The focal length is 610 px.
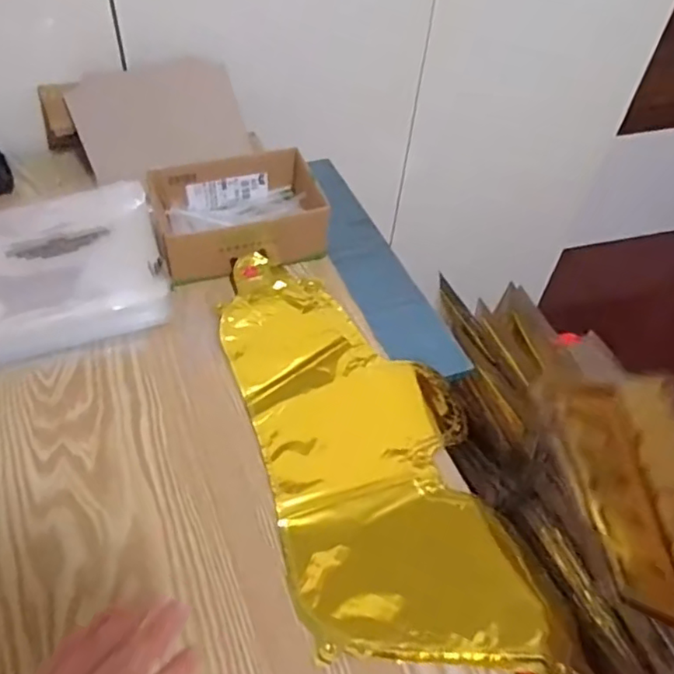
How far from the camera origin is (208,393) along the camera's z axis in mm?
569

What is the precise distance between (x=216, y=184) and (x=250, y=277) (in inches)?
5.58

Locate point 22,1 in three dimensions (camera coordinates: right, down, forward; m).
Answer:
(-0.460, -0.490, 0.837)

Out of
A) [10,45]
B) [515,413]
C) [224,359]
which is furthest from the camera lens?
[10,45]

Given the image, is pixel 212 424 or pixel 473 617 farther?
pixel 212 424

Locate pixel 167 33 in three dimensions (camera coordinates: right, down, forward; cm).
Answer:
(-24.0, -42.9, 83.3)

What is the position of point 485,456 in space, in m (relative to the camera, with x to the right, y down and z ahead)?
(0.175, 0.144, 0.759)

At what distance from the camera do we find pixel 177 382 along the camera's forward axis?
57.4 centimetres

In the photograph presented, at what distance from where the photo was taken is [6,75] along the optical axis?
0.907 m

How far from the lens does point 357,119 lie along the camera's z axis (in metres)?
1.045

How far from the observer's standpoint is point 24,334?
1.905ft

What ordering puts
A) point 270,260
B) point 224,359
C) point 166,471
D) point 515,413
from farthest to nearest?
1. point 515,413
2. point 270,260
3. point 224,359
4. point 166,471

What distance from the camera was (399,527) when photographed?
19.59 inches

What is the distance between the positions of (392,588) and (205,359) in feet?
0.882

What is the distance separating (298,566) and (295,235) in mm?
344

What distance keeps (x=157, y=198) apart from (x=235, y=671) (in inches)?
19.64

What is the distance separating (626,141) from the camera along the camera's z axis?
7.250ft

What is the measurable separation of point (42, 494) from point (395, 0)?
0.843 m

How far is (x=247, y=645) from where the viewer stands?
0.434 metres

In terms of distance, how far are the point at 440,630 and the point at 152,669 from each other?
0.226 metres

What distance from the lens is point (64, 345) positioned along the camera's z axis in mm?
590

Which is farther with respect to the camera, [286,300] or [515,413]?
[515,413]

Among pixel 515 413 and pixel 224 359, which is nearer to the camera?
pixel 224 359
